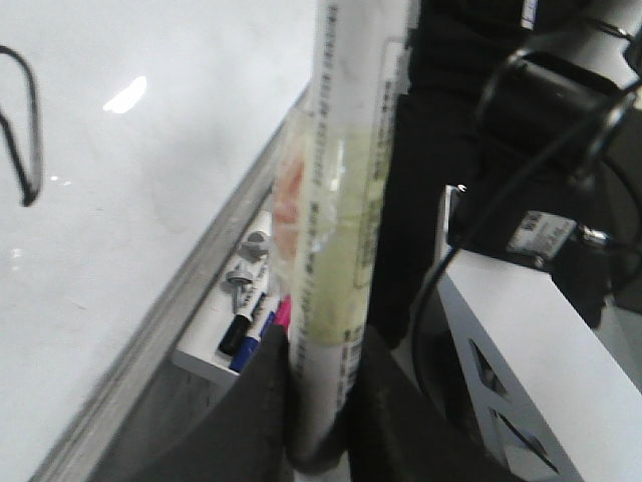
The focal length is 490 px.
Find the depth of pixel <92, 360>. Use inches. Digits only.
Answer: 8.1
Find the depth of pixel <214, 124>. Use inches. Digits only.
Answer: 12.0
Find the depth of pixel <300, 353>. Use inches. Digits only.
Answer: 3.8
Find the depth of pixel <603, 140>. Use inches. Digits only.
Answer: 12.4
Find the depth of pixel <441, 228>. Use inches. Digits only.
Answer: 19.1
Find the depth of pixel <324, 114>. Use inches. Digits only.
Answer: 3.2
